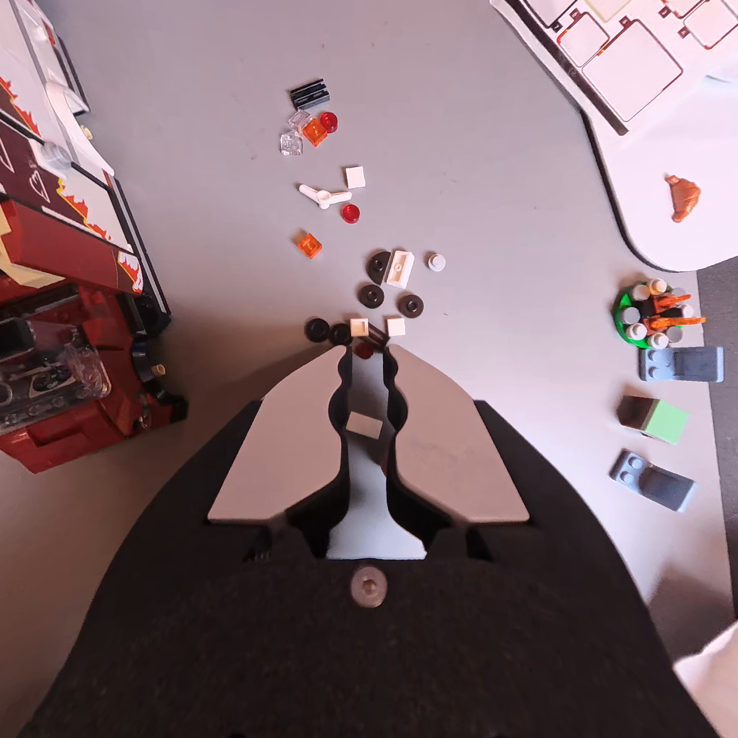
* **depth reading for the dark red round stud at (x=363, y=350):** 5.7 inches
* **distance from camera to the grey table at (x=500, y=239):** 5.8 inches
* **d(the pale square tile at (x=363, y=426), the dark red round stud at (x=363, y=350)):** 1.4 inches
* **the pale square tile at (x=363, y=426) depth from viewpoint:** 5.7 inches
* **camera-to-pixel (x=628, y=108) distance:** 5.5 inches
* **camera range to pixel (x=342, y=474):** 2.8 inches
